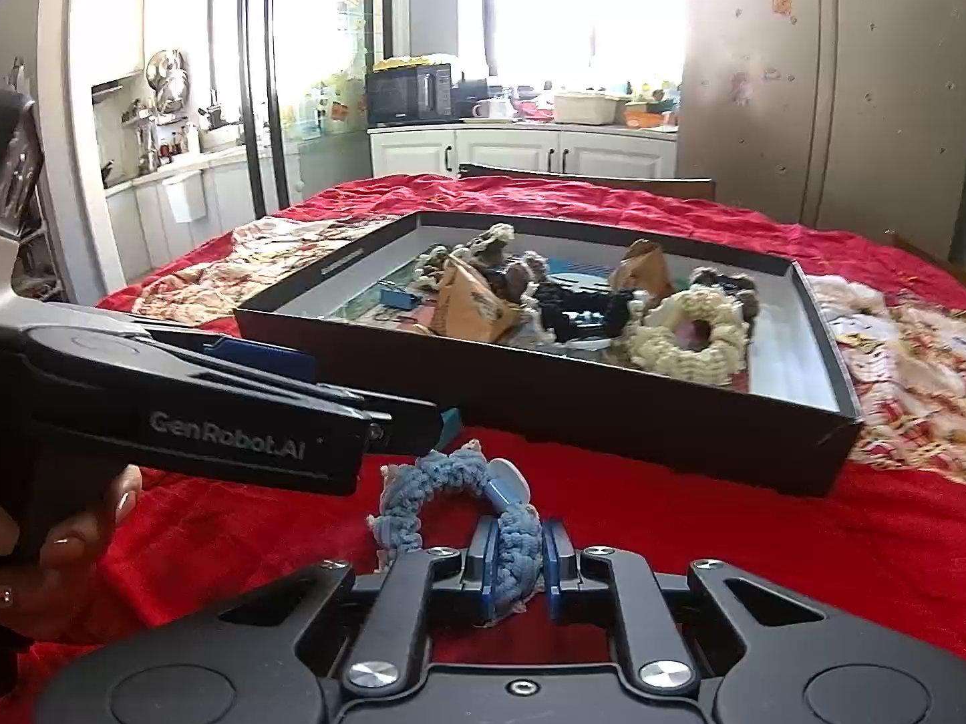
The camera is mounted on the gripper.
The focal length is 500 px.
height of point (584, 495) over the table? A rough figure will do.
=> 0 in
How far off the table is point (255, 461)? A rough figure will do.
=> 3 in
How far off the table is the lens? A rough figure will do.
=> 6 in
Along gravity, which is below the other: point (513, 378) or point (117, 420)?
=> point (513, 378)
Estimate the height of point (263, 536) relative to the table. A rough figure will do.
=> 0 in
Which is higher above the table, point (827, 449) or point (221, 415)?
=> point (221, 415)
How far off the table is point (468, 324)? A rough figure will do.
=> 1 in
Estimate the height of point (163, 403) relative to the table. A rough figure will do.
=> 4 in
